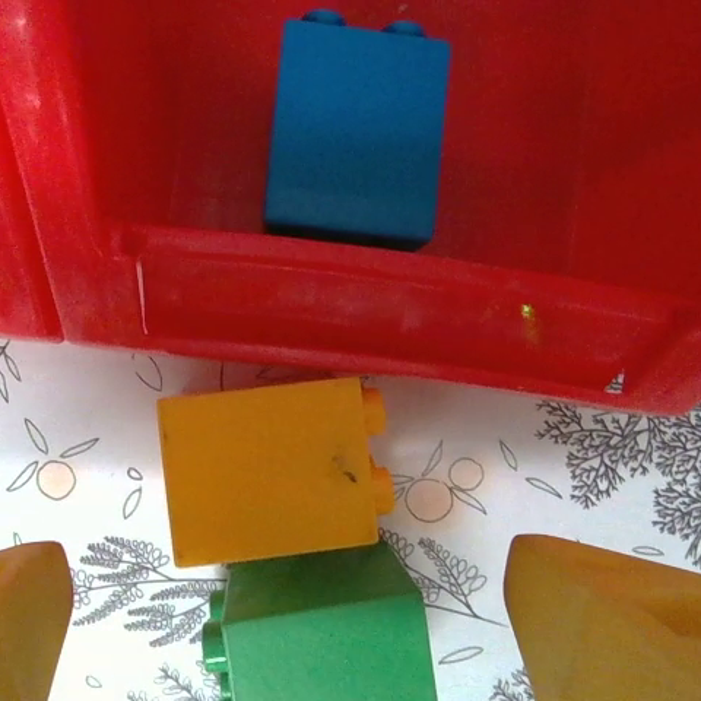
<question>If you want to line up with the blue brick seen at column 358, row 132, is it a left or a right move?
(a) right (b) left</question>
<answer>(a)</answer>
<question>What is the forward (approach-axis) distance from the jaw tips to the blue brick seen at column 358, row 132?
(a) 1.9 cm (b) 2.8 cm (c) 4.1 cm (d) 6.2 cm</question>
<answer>(c)</answer>
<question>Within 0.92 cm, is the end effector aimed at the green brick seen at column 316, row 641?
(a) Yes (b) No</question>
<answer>(b)</answer>
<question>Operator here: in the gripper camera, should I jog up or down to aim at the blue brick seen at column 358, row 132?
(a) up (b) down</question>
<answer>(a)</answer>
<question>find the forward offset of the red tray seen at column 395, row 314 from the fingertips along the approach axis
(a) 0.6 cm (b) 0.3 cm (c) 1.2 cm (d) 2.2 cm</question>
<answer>(d)</answer>
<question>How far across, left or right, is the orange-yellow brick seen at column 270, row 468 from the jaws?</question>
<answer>0.3 cm to the left</answer>
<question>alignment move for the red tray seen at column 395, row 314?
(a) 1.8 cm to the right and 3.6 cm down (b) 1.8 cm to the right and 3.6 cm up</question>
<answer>(b)</answer>
